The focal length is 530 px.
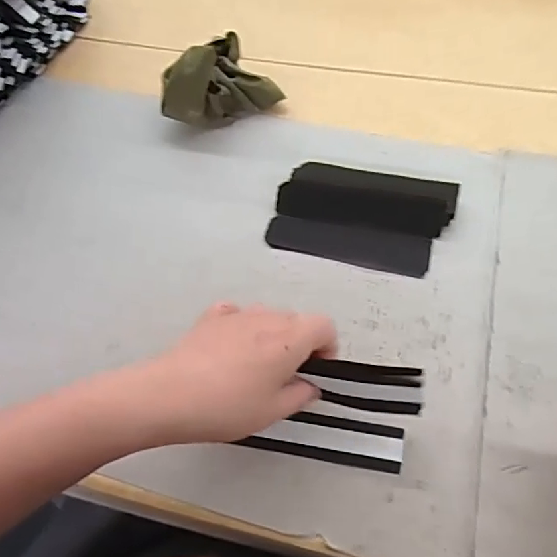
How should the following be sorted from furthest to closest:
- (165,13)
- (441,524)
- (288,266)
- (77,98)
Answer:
1. (165,13)
2. (77,98)
3. (288,266)
4. (441,524)

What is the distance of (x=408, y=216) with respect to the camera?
0.46 m

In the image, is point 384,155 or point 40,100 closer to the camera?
point 384,155

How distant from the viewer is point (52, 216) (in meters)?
0.51

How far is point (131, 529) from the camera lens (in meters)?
0.44

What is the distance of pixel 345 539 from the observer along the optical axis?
34.7 centimetres

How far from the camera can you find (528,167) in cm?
48.3

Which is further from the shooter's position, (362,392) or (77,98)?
(77,98)

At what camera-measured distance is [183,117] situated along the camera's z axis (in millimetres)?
515

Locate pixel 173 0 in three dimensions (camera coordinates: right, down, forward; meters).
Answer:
(-0.128, -0.338, 0.646)

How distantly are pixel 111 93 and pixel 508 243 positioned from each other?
42.9 cm

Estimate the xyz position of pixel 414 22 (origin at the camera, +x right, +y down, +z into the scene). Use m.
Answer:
(0.156, -0.293, 0.609)

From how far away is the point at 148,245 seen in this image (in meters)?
0.47

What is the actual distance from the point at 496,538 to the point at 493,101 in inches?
15.49

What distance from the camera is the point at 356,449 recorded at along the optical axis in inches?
14.57

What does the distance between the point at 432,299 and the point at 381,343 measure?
5.8 centimetres

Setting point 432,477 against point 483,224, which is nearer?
point 432,477

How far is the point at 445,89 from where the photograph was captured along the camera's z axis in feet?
1.74

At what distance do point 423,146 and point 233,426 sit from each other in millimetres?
329

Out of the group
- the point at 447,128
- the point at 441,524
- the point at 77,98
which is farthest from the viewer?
the point at 77,98

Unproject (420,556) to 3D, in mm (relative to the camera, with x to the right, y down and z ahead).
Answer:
(91, 178, 341)

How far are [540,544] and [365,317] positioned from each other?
0.19m

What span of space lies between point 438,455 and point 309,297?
0.15 metres
